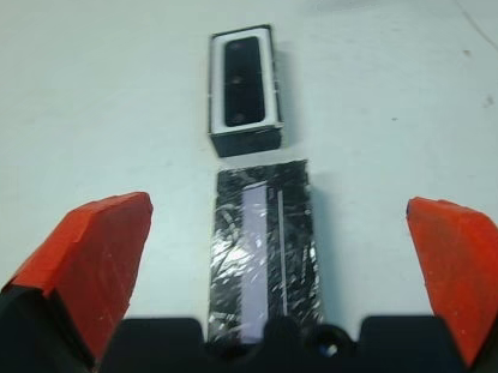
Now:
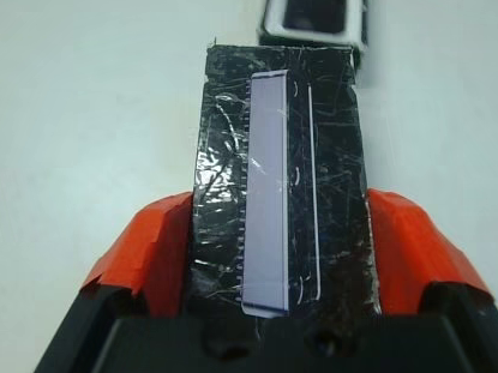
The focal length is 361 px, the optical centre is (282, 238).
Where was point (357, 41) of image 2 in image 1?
[274, 121]
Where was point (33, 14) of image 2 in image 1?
[59, 156]
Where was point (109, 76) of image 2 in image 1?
[122, 187]
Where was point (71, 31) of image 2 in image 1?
[88, 161]
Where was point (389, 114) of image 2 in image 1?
[314, 158]
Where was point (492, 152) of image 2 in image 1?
[391, 165]
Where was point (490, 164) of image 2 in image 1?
[390, 175]
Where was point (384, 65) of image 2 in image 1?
[305, 120]
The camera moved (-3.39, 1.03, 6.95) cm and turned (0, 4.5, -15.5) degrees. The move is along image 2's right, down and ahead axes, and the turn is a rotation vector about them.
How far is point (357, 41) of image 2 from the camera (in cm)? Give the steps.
In image 1: (274, 121)
Lens distortion: small
With the camera's turn undone = (274, 121) rotated by (0, -4.5, 15.5) degrees = (278, 119)
Disparity in x = 278 - 357 = -79 px
Pixels from centre = 278 - 282 = -4 px
Depth = (focal length · move right - pixels from centre · move ahead) / disparity = (361 · (-3.39) - (-4) · 6.95) / (-79) = (-1223.79 - (-27.8)) / (-79) = -1195.99 / (-79) = 15.1 cm
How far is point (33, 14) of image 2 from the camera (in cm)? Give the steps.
In image 1: (59, 156)
Lens distortion: small
With the camera's turn undone = (59, 156) rotated by (0, -4.5, 15.5) degrees = (50, 88)
Disparity in y = 88 - 14 = 74 px
Pixels from centre = 88 - 238 = -150 px
Depth = (focal length · move down - pixels from centre · move ahead) / disparity = (361 · 1.03 - (-150) · 6.95) / 74 = (371.83 - (-1042.5)) / 74 = 1414.33 / 74 = 19.1 cm
